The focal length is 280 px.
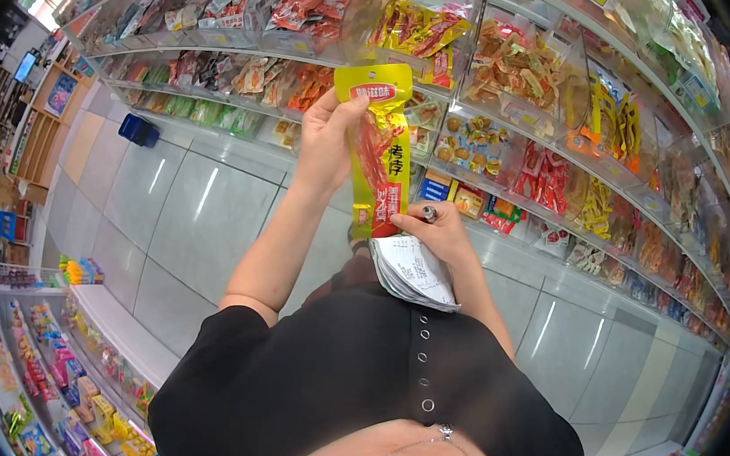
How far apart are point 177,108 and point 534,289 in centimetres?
214.1

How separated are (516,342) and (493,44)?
140.7 cm

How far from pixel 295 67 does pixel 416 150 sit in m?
0.486

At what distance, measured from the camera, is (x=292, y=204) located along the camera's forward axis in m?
0.296

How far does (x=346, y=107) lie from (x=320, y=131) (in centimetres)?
3.5

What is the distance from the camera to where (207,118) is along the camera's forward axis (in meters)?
1.060

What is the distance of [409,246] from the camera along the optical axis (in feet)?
1.130

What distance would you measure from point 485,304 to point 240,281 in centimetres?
34.6

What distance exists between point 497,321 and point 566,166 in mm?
663

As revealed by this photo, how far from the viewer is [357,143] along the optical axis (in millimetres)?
303

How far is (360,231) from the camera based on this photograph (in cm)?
40.1

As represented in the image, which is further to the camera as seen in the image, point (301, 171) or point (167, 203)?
point (167, 203)

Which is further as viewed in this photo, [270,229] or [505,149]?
[505,149]

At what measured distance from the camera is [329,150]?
0.265 m

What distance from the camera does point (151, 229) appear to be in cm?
137.4

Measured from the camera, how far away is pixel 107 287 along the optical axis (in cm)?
129.0

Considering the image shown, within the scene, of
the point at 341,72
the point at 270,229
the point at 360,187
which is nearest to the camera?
the point at 341,72

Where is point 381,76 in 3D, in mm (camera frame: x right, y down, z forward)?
(18, -149, 241)

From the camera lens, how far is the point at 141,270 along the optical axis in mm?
1319

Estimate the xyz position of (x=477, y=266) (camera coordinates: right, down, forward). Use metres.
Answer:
(0.158, 0.055, 0.363)

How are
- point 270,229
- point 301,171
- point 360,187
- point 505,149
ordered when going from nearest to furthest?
point 301,171, point 270,229, point 360,187, point 505,149

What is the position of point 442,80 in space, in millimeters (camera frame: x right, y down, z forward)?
(167, -310, 504)

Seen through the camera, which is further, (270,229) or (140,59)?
(140,59)
